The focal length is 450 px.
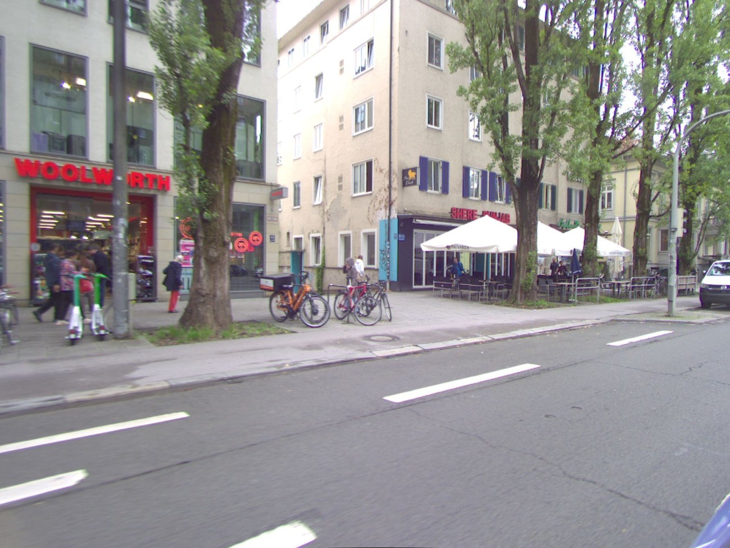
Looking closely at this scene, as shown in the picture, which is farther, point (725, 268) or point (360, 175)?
point (360, 175)

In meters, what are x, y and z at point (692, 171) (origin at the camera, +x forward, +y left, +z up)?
(25.91, -19.39, 5.81)

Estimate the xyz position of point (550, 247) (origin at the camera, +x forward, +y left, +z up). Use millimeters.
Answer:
(18441, -7688, 1047)

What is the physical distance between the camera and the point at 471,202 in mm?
24467

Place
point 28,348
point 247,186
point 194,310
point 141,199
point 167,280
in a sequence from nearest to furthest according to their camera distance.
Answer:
1. point 28,348
2. point 194,310
3. point 167,280
4. point 141,199
5. point 247,186

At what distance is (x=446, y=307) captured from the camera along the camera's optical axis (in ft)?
49.7

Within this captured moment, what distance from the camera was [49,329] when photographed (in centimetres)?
969

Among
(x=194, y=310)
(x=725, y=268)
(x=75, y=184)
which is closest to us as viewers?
(x=194, y=310)

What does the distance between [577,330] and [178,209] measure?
31.6 ft

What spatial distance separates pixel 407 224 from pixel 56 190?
44.7ft

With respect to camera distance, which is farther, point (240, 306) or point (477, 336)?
point (240, 306)

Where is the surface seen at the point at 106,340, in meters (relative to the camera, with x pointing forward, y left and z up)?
(8.41, 4.67, -1.15)

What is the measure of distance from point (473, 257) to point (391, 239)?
17.9 ft

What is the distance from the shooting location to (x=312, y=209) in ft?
92.2

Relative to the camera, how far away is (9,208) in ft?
42.8

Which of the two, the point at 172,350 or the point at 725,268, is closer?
the point at 172,350

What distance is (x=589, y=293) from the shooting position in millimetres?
19403

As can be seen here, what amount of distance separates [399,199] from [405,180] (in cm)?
92

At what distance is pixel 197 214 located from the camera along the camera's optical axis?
9.10 m

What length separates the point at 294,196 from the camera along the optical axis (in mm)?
30239

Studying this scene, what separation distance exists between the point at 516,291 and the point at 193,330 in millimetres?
11899

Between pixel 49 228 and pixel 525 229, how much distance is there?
25776mm

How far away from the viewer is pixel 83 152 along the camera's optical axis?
46.8ft
